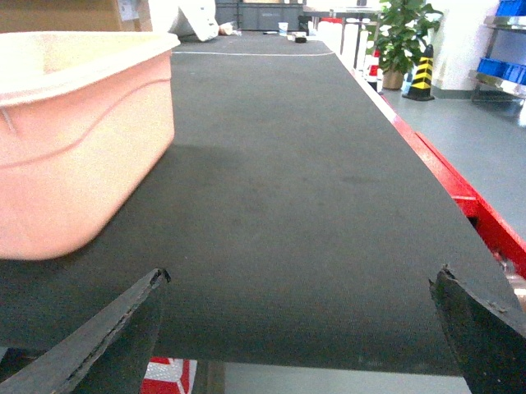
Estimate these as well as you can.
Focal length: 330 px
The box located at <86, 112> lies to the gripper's left.
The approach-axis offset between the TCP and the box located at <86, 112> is 165 millimeters.
